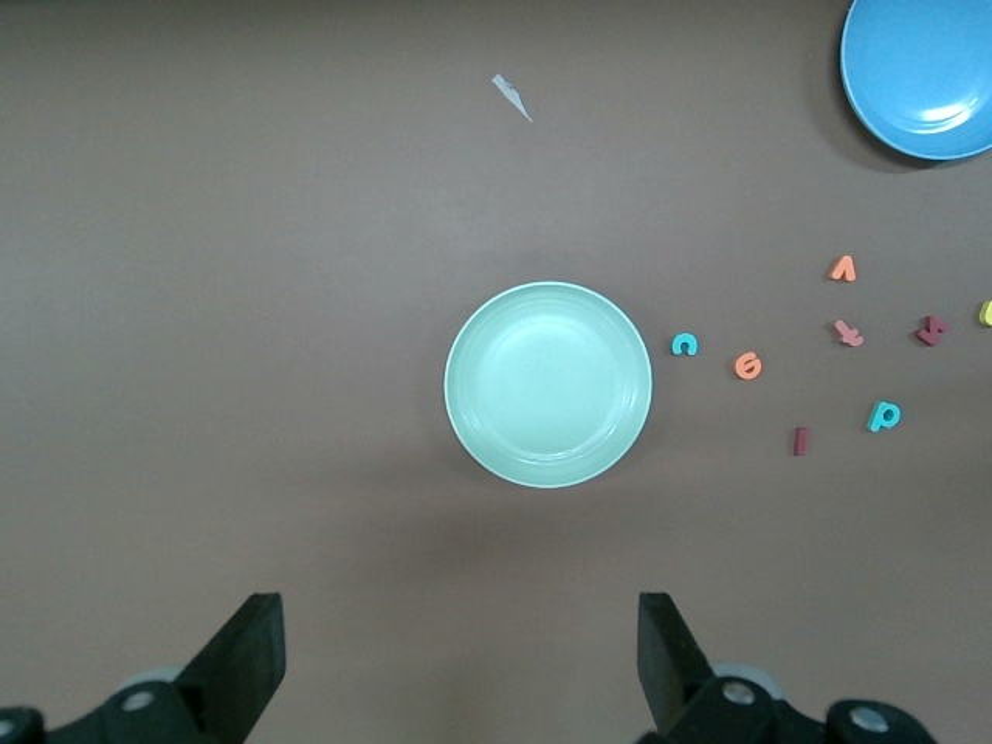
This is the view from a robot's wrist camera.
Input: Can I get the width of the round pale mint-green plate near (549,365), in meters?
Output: 0.196 meters
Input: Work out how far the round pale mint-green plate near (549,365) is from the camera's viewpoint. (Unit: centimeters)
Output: 59.0 centimeters
